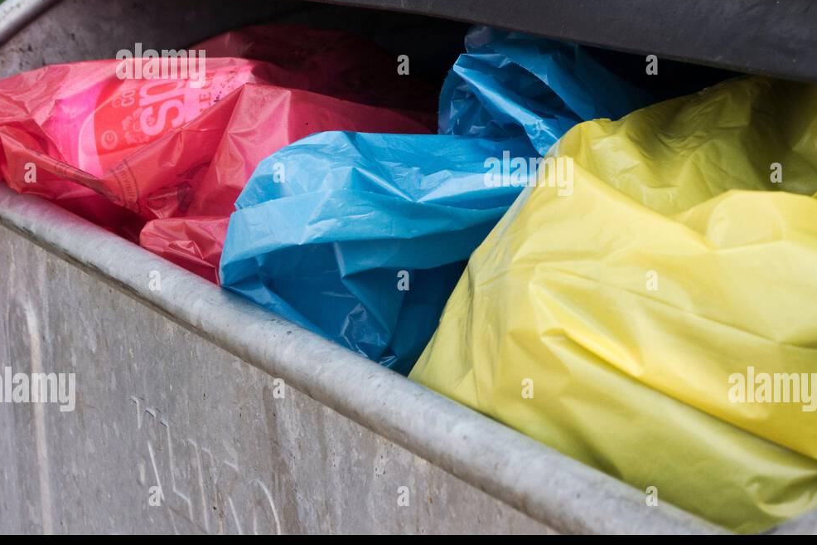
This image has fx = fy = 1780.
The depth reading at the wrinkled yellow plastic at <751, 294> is 1.32m.
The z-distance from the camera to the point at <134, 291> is 1.66m.
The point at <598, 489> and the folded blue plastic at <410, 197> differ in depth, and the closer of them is the point at <598, 489>.
